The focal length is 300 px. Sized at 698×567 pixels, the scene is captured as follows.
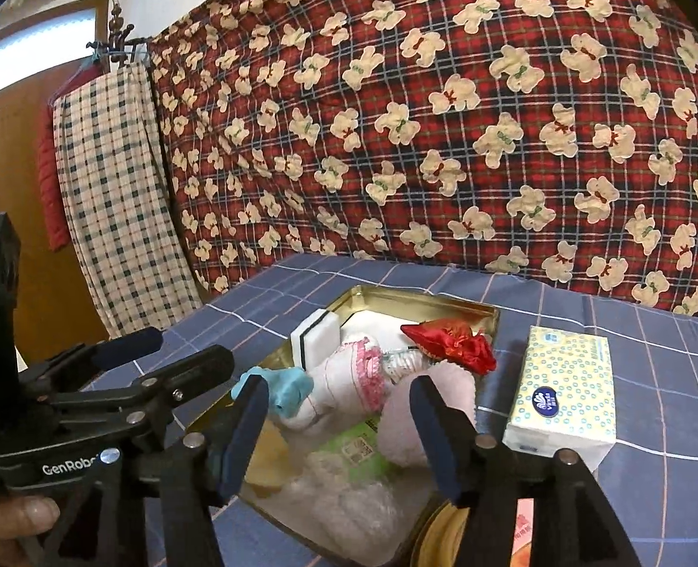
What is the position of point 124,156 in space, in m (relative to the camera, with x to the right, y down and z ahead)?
(-0.706, -0.422, 0.701)

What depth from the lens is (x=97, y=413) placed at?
0.07 metres

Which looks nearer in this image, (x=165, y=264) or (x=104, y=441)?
(x=104, y=441)

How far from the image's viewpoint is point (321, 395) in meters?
0.22

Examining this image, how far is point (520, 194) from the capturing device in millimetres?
371

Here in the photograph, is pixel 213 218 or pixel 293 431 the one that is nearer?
pixel 293 431

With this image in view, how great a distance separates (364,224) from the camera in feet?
1.83

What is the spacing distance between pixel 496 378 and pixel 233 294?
0.47 meters

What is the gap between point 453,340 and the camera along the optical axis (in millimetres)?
240

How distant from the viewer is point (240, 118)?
0.57 m

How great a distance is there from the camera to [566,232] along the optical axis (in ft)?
1.17

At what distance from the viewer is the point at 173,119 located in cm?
71.9

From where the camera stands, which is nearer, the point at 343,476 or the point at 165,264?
the point at 343,476

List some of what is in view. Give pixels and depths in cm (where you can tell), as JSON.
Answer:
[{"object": "green packet", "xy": [359, 450], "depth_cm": 19.5}, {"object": "wooden door", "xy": [7, 161]}, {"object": "white-and-pink cloth", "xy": [344, 382], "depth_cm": 21.2}, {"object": "white sponge", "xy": [316, 337], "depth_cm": 28.9}, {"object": "clear plastic bag", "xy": [344, 504]}, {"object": "gold metal tray", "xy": [446, 308], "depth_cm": 33.9}]

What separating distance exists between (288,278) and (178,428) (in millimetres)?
362

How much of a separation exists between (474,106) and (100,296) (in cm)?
113.2

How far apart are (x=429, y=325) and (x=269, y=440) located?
179 millimetres

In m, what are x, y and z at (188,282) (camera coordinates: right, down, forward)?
(-0.550, -0.010, 0.932)
